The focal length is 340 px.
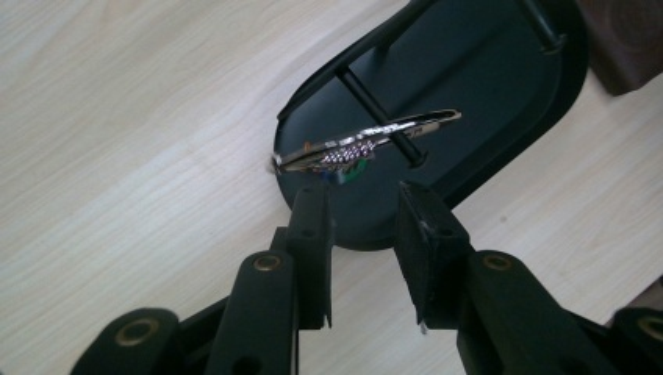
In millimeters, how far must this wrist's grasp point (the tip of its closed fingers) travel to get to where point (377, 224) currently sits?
190

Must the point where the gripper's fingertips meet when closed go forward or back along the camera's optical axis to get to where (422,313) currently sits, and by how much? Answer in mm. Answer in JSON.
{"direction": "back", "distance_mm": 31}

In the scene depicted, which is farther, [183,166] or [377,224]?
[377,224]

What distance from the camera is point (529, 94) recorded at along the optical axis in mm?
310

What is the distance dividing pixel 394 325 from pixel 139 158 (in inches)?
10.24

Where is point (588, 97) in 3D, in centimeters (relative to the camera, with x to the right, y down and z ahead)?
(24.5, -8.6, 32.1)

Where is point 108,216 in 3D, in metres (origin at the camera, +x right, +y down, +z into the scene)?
(-0.179, 0.023, 0.271)

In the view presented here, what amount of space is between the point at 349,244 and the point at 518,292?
0.733 feet

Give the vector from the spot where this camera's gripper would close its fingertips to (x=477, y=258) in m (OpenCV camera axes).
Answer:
(0.022, 0.008, -0.040)

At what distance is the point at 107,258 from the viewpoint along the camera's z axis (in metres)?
0.272

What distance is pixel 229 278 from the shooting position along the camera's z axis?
0.934ft

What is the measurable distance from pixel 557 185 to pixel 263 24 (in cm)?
30.5

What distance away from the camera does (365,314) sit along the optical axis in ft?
0.987

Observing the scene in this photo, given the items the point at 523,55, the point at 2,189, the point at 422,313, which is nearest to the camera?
the point at 422,313

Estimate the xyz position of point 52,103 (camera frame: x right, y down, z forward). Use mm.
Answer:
(-218, -65, 262)

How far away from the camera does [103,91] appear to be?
267 mm

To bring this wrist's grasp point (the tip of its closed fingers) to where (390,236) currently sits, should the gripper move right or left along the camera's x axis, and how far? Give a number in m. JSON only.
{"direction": "right", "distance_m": 0.042}

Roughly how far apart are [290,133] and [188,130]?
82 mm

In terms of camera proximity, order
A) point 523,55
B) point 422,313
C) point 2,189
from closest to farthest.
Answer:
point 422,313 → point 2,189 → point 523,55

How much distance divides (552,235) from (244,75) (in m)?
0.317

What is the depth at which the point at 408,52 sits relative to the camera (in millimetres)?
293

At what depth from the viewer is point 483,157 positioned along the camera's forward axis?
1.009ft

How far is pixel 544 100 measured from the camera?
0.312m

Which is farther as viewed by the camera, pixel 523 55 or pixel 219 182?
pixel 523 55

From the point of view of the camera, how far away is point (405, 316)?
1.003ft

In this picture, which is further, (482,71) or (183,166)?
(482,71)
